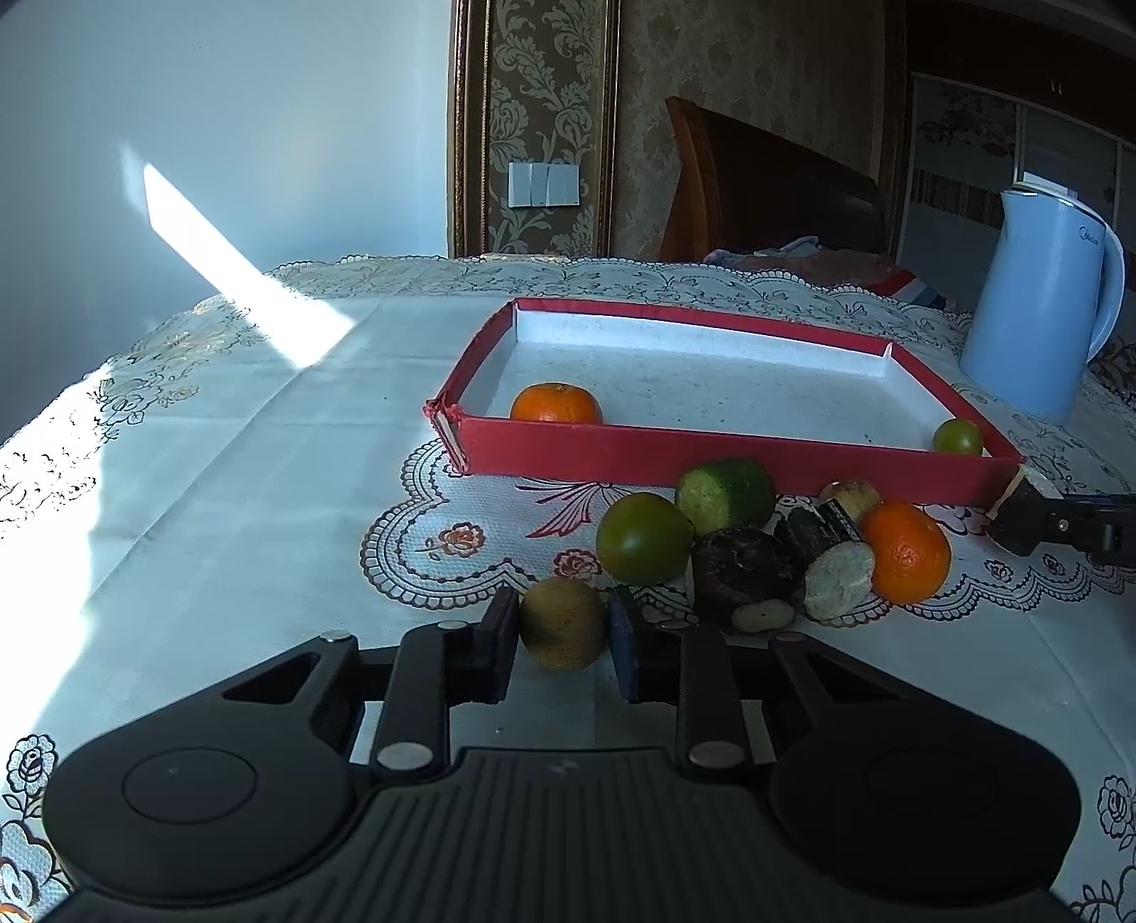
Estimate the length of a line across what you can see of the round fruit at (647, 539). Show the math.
Actual span: about 3.4 cm
Endpoints: (597, 528), (690, 550)
Span in pixels = sqrt((690 - 597)^2 + (550 - 528)^2) = 96 px
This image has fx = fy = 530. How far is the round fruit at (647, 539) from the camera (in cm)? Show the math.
Distance = focal length * actual span / span in pixels = 530 * 3.4 / 96 = 18.8 cm
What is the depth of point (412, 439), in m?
0.268
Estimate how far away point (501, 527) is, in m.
0.215
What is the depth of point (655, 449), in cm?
22.2
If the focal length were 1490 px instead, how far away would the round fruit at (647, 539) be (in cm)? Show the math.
Distance = focal length * actual span / span in pixels = 1490 * 3.4 / 96 = 52.8 cm
